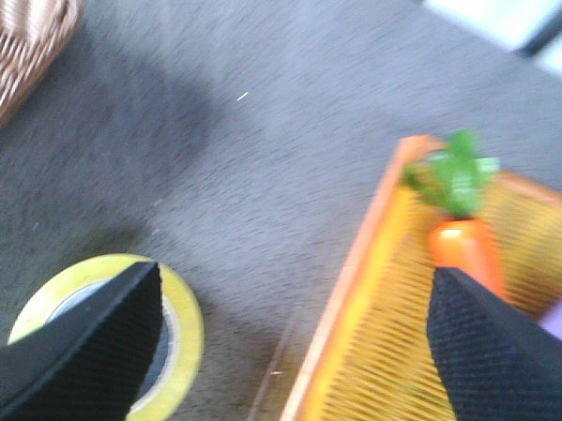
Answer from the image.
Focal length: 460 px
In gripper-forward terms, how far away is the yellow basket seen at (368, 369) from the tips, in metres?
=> 0.175
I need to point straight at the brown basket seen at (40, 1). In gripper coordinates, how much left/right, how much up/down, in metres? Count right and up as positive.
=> [-0.204, 0.078]
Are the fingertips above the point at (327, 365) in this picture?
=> yes
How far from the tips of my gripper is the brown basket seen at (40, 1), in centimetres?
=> 36.3
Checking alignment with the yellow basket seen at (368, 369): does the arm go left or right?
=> right
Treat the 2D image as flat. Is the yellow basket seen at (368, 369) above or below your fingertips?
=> below
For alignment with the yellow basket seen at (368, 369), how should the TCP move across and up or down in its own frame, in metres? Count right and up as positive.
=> [0.048, -0.177]
